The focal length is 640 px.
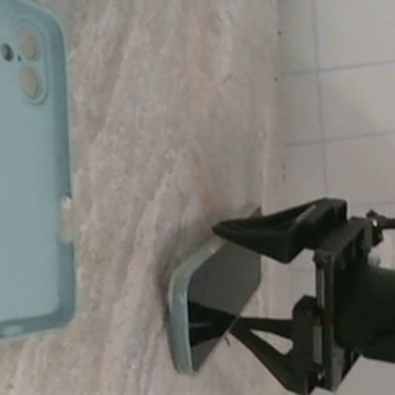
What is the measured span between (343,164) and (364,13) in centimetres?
15.8

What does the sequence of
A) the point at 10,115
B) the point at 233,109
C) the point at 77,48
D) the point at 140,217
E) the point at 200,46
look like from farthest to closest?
the point at 233,109 > the point at 200,46 > the point at 140,217 > the point at 77,48 > the point at 10,115

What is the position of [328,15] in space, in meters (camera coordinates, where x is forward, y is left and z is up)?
(0.703, -0.141, 0.192)

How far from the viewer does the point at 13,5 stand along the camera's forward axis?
1.008 feet

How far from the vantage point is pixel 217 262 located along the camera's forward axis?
0.441 m

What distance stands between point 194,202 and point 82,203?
0.130 meters

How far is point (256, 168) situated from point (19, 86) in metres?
0.295

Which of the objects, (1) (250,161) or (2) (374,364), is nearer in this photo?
(1) (250,161)

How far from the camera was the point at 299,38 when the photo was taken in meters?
0.716

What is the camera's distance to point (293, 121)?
0.710 meters

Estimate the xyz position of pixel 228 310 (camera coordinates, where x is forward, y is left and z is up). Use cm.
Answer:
(46.1, -2.3, -8.2)

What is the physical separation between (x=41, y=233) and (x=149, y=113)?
0.432 feet

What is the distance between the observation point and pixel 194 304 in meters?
0.407

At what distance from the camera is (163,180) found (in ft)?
1.364

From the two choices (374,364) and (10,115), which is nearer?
(10,115)

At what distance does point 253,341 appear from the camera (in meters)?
0.446

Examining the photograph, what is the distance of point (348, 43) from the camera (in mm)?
691

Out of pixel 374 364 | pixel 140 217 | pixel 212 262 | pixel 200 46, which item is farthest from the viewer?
pixel 374 364

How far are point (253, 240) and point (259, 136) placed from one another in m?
0.197

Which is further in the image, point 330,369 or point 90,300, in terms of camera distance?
point 330,369

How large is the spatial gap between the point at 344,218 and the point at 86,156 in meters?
0.178

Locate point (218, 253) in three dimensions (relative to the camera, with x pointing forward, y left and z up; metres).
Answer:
(0.444, -0.015, -0.039)

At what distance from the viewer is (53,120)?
0.323 meters
